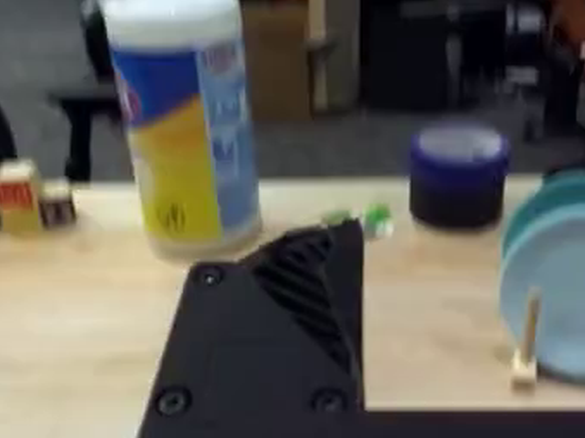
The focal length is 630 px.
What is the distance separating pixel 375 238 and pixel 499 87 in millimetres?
3198

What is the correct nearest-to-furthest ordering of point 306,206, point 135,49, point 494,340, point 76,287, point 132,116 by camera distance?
point 494,340 → point 135,49 → point 132,116 → point 76,287 → point 306,206

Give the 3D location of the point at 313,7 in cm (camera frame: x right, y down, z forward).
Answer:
(10.5, -105.5, 309.6)

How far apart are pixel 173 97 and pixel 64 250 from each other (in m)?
0.203

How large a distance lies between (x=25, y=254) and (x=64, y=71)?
13.335 ft

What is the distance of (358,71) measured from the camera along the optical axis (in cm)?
333.9

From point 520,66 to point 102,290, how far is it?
339.3 centimetres

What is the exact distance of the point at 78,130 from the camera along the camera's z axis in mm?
1530

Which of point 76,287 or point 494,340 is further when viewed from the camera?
point 76,287

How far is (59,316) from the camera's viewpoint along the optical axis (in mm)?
529

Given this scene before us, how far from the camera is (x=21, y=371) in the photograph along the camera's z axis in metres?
0.479

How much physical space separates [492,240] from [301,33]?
271.7cm

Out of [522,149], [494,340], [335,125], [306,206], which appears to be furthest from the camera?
[335,125]

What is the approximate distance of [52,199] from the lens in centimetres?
65.1

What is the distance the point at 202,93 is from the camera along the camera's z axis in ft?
1.673

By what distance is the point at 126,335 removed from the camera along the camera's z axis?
50.3cm

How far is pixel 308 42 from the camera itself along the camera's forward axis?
3.107 metres

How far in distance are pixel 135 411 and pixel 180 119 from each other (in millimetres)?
222

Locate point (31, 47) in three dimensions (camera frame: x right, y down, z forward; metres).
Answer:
(-1.950, -1.303, 4.945)

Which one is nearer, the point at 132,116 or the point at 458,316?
the point at 458,316

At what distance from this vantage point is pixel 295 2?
131.79 inches

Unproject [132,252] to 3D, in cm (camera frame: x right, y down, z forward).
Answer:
(-14.7, 3.0, 60.6)

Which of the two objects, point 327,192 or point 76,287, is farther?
point 327,192
